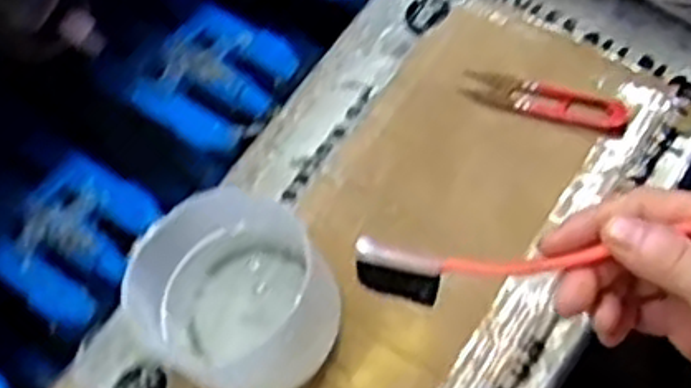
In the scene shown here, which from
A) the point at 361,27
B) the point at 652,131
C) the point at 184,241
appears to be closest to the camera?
the point at 184,241

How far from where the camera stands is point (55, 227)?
2.173 feet

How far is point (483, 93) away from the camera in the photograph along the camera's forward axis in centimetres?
60.9

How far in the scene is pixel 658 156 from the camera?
572 mm

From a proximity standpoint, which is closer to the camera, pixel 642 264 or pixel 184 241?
pixel 642 264

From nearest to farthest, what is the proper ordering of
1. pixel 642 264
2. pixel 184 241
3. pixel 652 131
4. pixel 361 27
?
pixel 642 264
pixel 184 241
pixel 652 131
pixel 361 27

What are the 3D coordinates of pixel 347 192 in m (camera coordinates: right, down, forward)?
(0.002, -0.001, 0.607)

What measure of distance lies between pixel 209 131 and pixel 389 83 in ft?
0.436

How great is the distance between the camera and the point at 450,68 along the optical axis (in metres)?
0.620

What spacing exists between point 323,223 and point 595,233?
0.224m

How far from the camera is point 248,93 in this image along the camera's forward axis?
2.233ft

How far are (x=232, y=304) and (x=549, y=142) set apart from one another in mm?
205

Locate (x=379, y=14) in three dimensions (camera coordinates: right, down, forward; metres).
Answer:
(0.023, -0.119, 0.657)

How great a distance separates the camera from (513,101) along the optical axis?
60.0 cm

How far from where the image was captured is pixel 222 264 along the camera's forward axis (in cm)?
58.2

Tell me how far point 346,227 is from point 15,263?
0.218 m

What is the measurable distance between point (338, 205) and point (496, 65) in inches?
5.16

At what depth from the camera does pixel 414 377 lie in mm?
551

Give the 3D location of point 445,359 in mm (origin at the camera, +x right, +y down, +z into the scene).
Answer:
(55, 90, 548)

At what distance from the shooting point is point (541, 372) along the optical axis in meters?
0.542

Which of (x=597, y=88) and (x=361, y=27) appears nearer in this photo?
(x=597, y=88)

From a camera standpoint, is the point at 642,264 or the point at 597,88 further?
the point at 597,88

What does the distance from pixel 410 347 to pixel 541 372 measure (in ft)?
0.239
